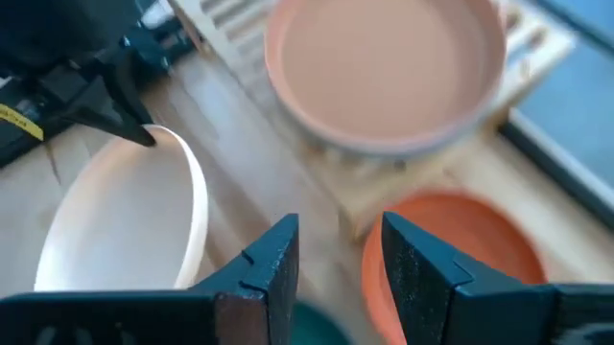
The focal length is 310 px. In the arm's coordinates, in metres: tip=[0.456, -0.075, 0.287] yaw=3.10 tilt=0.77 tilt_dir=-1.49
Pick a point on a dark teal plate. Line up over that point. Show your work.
Dark teal plate: at (317, 331)
Spot straight below the gripper: (349, 281)
Error right in the image ≈ -0.039 m
Error up in the image ≈ -0.054 m
Image right, in the arm's axes = (cos(yaw), sin(yaw)) = (cos(3.10), sin(3.10)) = (-0.999, 0.042)
Image up, in the arm's axes = (-sin(yaw), cos(yaw)) = (-0.042, -0.999)
Move = error right · image right + error up · image up = -0.039 · (-0.999, 0.042) + (-0.054) · (-0.042, -0.999) = (0.041, 0.052) m
Target = tip + move = (0.456, -0.075) + (0.041, 0.052) = (0.497, -0.023) m
Length of the move = √(0.041² + 0.052²) = 0.066 m
Already lined up (within 0.02 m)? 0.066 ≥ 0.02, so no
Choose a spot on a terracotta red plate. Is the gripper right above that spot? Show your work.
Terracotta red plate: at (457, 217)
Spot straight below the gripper: (349, 281)
Error right in the image ≈ 0.133 m
Error up in the image ≈ 0.073 m
Image right, in the arm's axes = (cos(yaw), sin(yaw)) = (cos(3.10), sin(3.10)) = (-0.999, 0.042)
Image up, in the arm's axes = (-sin(yaw), cos(yaw)) = (-0.042, -0.999)
Move = error right · image right + error up · image up = 0.133 · (-0.999, 0.042) + 0.073 · (-0.042, -0.999) = (-0.136, -0.067) m
Target = tip + move = (0.456, -0.075) + (-0.136, -0.067) = (0.320, -0.142) m
Length of the move = √((-0.136)² + (-0.067)²) = 0.152 m
Lined up (within 0.02 m)? 0.152 ≥ 0.02, so no
